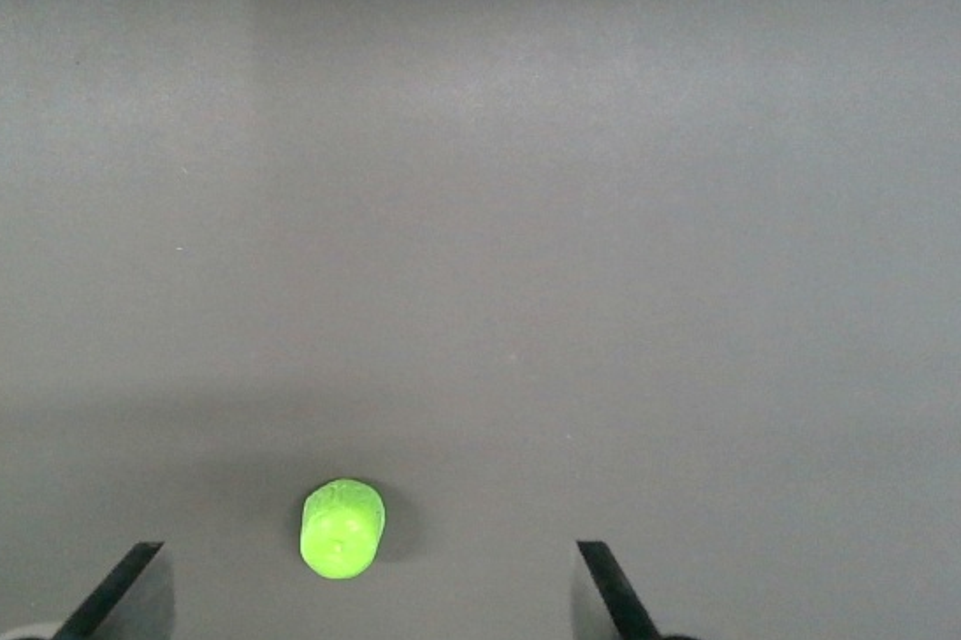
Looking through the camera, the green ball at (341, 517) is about 55.0 cm away.
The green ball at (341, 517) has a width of 6.5 cm.
